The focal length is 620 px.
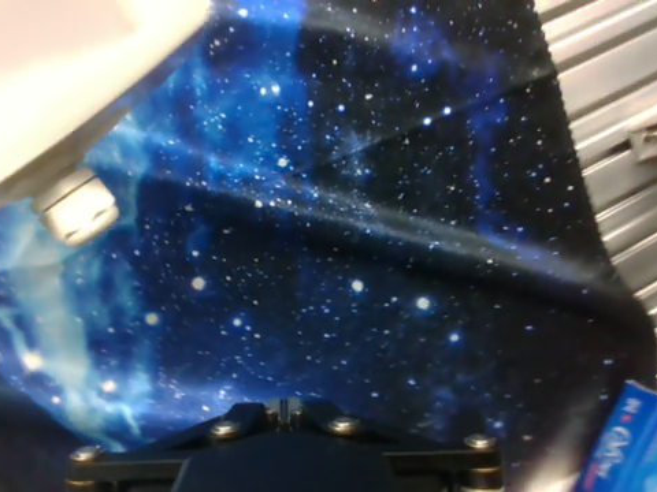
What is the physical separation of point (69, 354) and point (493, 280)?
31.3 cm

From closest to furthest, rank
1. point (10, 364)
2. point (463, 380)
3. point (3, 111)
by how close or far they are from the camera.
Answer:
point (3, 111) < point (10, 364) < point (463, 380)

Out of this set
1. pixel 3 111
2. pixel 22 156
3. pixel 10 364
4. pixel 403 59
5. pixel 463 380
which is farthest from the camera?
pixel 463 380

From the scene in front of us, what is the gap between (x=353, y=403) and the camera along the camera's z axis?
18.25 inches

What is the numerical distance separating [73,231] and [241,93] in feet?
0.683

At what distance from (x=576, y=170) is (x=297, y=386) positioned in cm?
28.0

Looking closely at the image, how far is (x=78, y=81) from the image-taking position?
20.9 centimetres

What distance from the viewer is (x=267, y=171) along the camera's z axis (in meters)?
0.425

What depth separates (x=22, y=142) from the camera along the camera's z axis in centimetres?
20.5

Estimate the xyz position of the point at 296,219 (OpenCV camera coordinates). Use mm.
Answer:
(-22, -19, 430)

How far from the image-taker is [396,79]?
449 mm

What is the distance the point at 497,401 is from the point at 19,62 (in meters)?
0.413

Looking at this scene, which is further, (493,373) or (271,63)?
(493,373)

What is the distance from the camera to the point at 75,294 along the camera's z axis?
0.392 m

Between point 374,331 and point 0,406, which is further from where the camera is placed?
point 374,331

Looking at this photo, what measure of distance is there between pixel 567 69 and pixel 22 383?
1.497 ft

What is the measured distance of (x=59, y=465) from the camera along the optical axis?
399 millimetres

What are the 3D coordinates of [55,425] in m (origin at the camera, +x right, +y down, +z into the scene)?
(-0.177, 0.117, 0.395)

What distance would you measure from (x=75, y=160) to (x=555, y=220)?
38.7 centimetres

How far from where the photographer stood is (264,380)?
1.443ft

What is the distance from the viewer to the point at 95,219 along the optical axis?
9.31 inches

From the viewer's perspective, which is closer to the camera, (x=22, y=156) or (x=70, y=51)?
(x=22, y=156)

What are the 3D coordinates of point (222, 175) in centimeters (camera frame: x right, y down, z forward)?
(-7.1, -4.7, 41.2)
